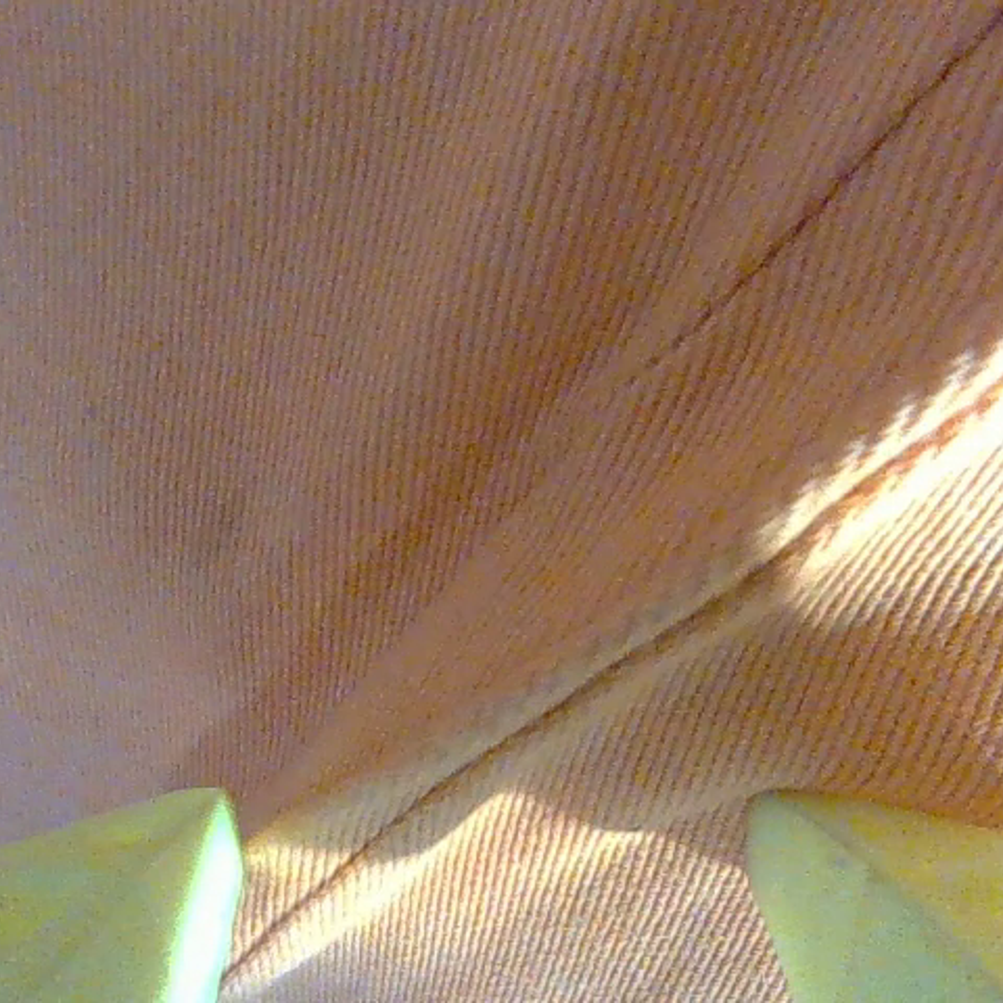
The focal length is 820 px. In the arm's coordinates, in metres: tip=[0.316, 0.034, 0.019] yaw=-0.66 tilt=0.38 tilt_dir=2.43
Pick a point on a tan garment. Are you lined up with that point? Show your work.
Tan garment: pixel (496, 437)
Where the gripper would land: (506, 821)
Error right in the image ~ -0.004 m
Error up in the image ~ 0.043 m
Image right, in the arm's axes = (cos(yaw), sin(yaw)) = (cos(-0.66), sin(-0.66)) = (0.790, -0.613)
Image up, in the arm's axes = (-sin(yaw), cos(yaw)) = (0.613, 0.790)
Move = error right * image right + error up * image up = -0.004 * (0.790, -0.613) + 0.043 * (0.613, 0.790) = (0.023, 0.036) m
Goal = tip + move = (0.316, 0.034) + (0.023, 0.036) = (0.339, 0.070) m
Distance to move = sqrt(0.023**2 + 0.036**2) = 0.043 m
Lined up (within 0.02 m)? 0.043 >= 0.02, so no
